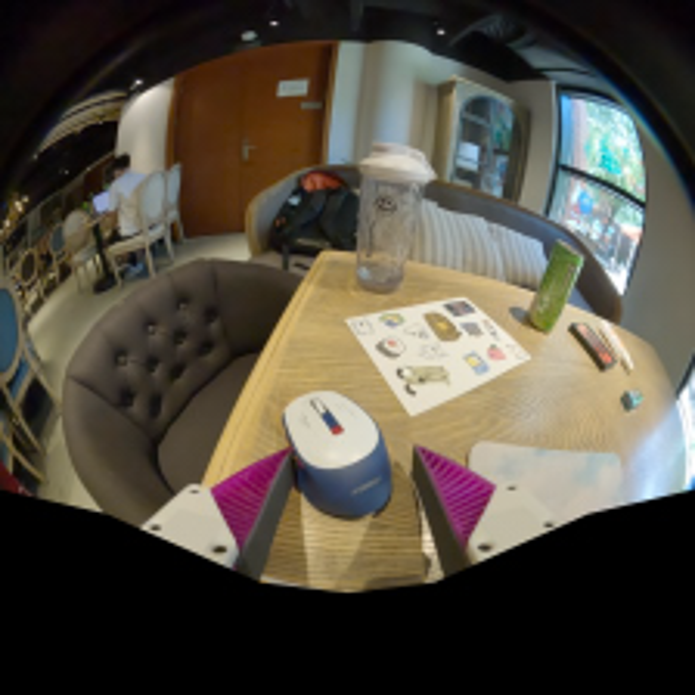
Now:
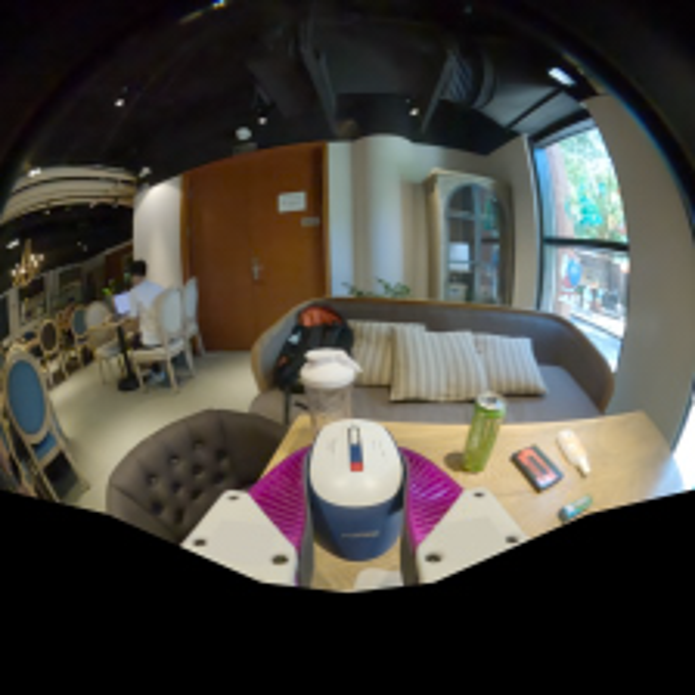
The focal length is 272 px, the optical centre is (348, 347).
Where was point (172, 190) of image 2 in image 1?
[162, 91]
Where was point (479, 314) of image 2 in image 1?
[494, 206]
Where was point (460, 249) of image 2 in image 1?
[471, 149]
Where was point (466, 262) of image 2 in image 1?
[475, 162]
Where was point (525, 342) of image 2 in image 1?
[538, 244]
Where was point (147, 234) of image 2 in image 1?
[132, 134]
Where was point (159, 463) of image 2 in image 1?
[132, 334]
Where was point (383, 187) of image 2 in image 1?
[394, 82]
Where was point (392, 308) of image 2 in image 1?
hidden
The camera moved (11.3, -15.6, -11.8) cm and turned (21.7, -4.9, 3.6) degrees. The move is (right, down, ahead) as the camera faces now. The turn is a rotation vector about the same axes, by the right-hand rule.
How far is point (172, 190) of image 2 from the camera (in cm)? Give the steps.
Same point in image 1: (162, 91)
Lens distortion: too large to triangulate
Estimated depth: about 263.0 cm
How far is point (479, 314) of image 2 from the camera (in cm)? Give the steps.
Same point in image 1: (494, 206)
Lens distortion: too large to triangulate
Estimated depth: about 138.9 cm
